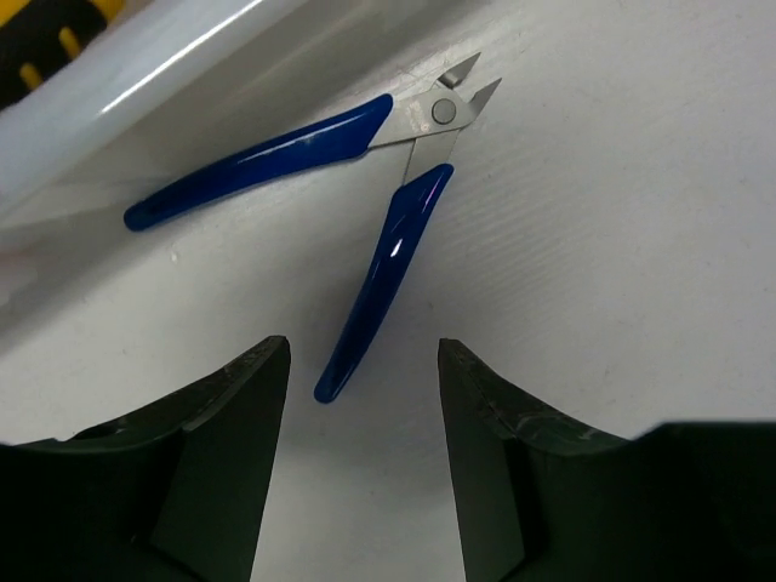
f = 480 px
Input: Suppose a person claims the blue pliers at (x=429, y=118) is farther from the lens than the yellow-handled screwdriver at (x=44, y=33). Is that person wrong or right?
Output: right
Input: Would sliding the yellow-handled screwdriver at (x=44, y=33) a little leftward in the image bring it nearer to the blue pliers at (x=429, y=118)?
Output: no
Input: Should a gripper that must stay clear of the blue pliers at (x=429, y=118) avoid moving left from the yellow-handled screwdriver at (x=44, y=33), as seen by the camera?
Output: no
